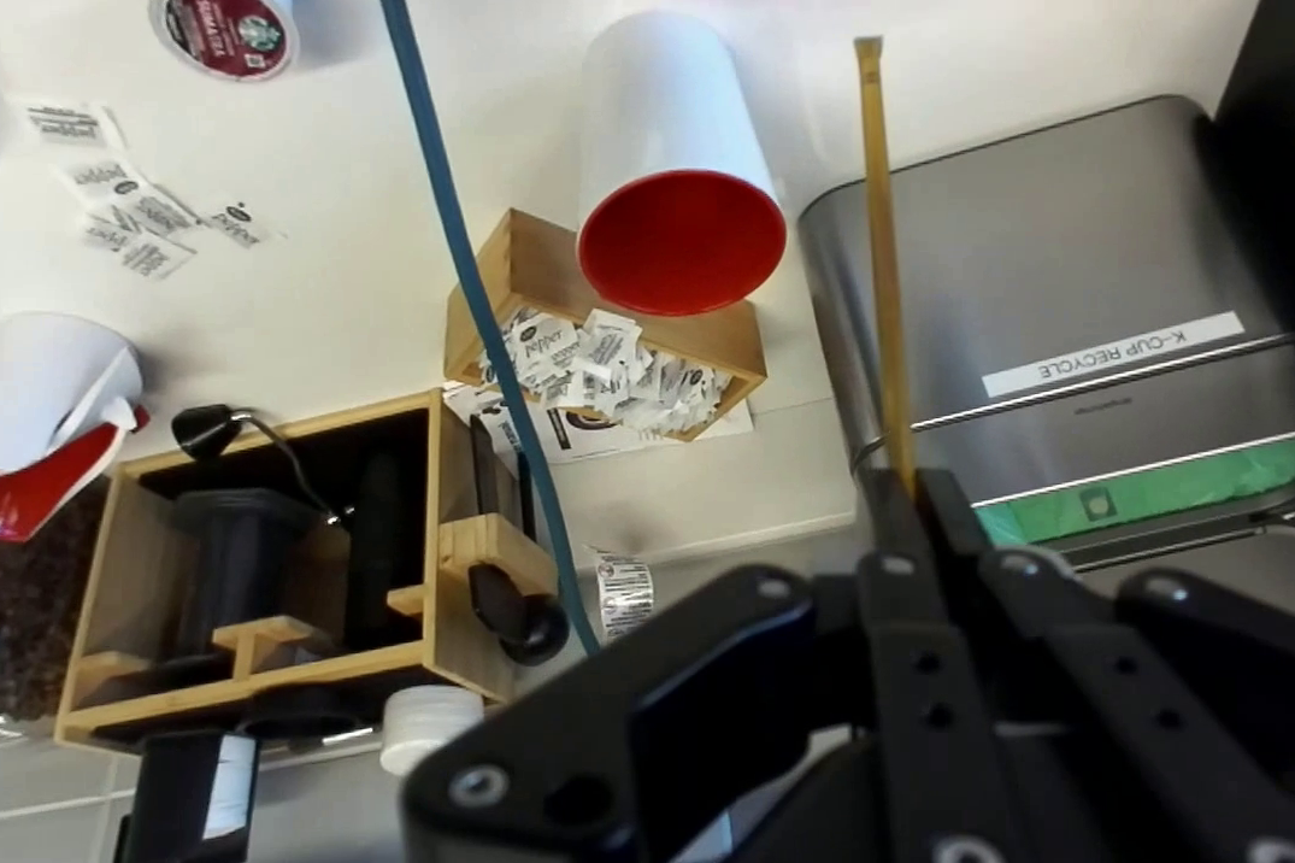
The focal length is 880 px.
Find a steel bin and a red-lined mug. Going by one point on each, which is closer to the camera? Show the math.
Steel bin: pixel (1025, 253), depth ≈ 46.0 cm
Red-lined mug: pixel (665, 125), depth ≈ 35.7 cm
Compare the depths: 35.7 < 46.0
Closer to the camera: red-lined mug
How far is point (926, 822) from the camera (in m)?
0.072
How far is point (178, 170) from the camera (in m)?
0.441
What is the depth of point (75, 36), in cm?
37.5
